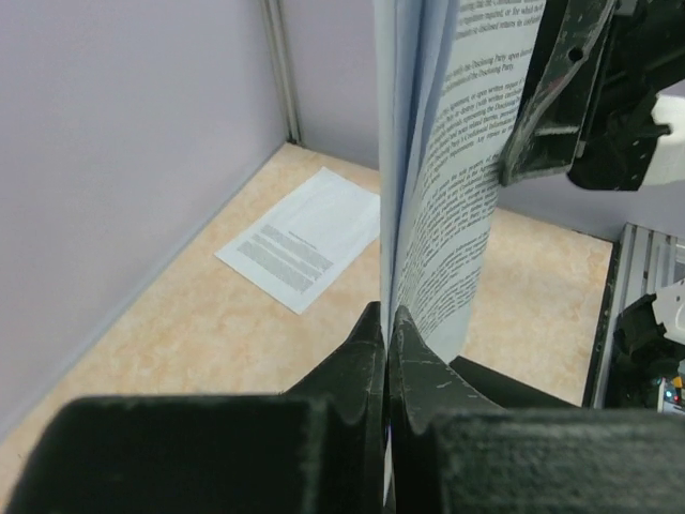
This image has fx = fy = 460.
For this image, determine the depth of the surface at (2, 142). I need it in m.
0.564m.
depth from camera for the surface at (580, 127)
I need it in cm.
25.8cm.
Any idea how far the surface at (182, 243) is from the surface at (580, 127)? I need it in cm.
75.1cm.
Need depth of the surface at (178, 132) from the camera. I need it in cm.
78.8cm.
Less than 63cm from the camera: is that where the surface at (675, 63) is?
Yes.
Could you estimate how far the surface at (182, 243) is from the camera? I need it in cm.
87.3cm.
